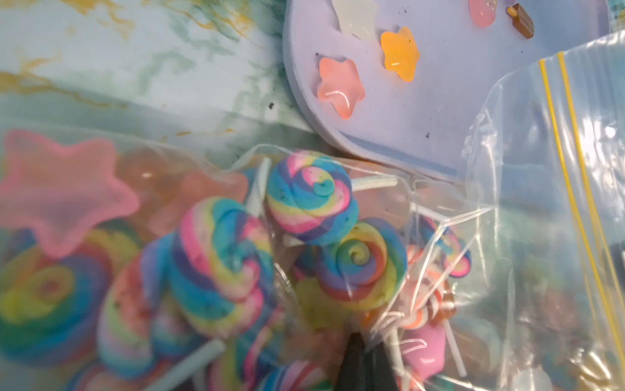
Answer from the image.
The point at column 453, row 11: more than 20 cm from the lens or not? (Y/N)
N
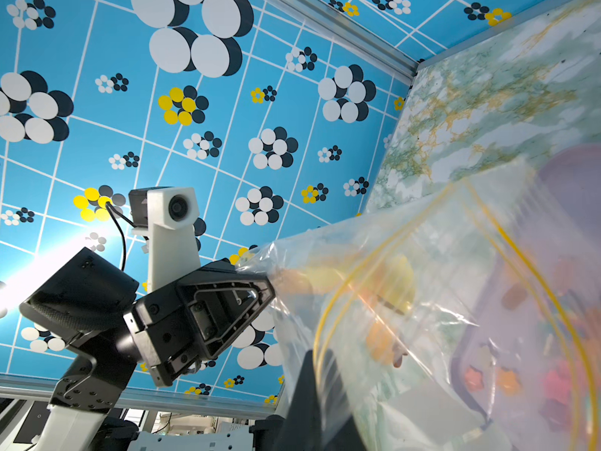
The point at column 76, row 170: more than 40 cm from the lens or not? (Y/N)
Y
